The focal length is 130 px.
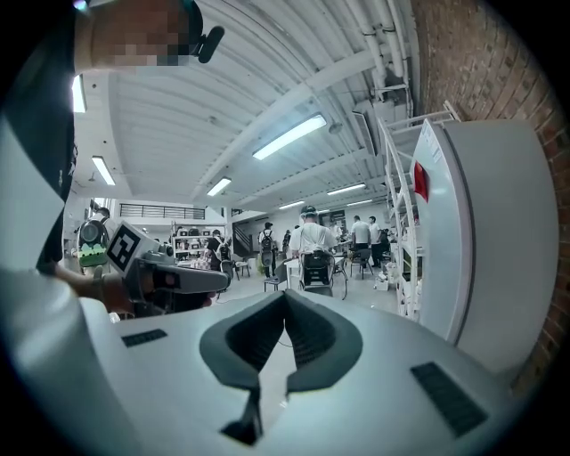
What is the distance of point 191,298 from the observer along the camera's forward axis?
159 mm

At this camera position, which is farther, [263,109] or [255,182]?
[255,182]

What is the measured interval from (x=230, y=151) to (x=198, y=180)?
1681 millimetres

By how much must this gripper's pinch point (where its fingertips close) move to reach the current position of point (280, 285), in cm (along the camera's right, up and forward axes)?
(-9.3, -135.7, 290.9)

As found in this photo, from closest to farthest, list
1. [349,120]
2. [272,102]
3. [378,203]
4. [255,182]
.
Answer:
[272,102] → [349,120] → [255,182] → [378,203]

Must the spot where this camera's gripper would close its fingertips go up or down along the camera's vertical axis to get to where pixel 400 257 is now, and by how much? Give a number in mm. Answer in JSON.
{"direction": "down", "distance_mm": 341}

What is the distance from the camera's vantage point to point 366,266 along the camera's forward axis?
3.498 meters

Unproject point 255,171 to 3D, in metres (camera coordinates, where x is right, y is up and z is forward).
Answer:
(-0.708, 1.321, 3.096)

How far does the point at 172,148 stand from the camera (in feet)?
5.901

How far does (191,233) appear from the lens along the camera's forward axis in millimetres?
3573

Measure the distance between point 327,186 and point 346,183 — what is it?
2.066 feet

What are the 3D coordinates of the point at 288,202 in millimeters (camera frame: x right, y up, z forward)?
(133, 817, 4684)

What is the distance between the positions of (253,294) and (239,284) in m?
0.859

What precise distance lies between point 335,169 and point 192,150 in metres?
3.243

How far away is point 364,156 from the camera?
7.890ft

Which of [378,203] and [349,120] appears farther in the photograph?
[378,203]

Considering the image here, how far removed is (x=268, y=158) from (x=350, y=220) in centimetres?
337.9

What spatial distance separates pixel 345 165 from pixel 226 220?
3.923m

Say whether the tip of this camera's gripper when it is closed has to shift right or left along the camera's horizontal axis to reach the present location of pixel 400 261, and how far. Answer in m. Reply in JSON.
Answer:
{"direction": "right", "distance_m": 1.431}

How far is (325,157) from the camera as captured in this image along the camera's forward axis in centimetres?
274.3

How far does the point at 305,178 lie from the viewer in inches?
133.75

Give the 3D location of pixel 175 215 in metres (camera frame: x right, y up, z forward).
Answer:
(-4.012, 0.392, 4.138)

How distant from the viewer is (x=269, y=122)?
1.520 metres

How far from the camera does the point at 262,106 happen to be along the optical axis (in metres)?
1.418

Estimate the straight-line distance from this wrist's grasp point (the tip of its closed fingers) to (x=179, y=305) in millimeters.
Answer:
160

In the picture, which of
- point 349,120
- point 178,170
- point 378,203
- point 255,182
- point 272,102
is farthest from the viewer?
point 378,203
